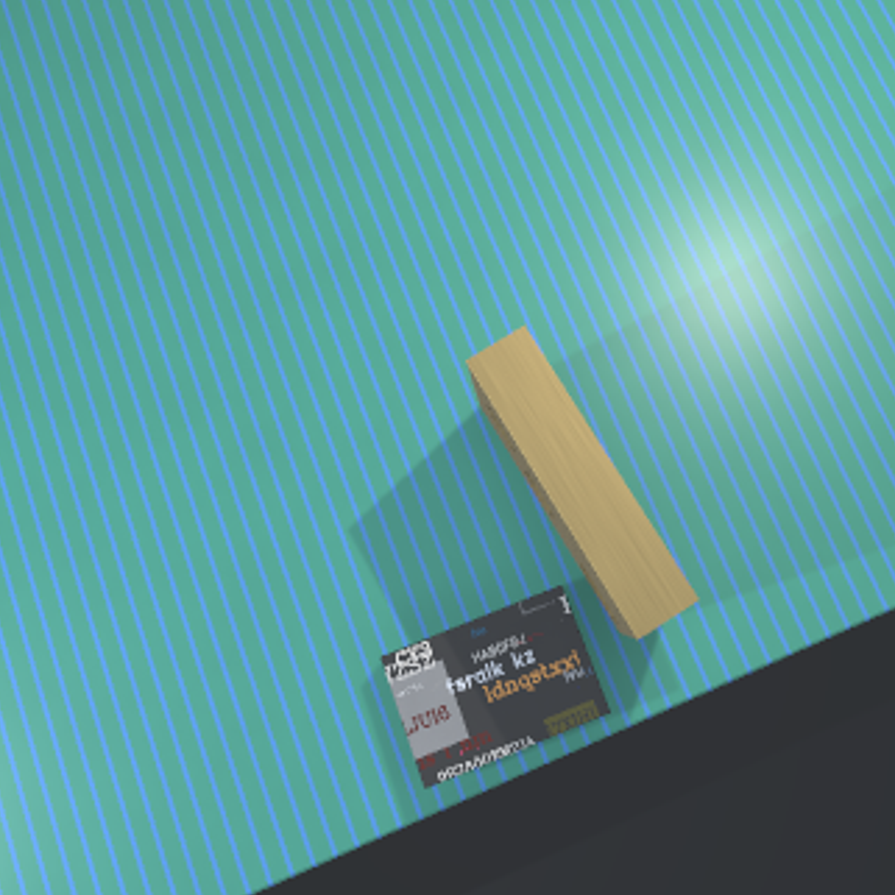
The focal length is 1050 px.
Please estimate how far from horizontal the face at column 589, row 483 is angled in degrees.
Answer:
About 0 deg.
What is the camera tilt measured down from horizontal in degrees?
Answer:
About 80 deg.
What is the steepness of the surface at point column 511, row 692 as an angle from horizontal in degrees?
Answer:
About 0 deg.
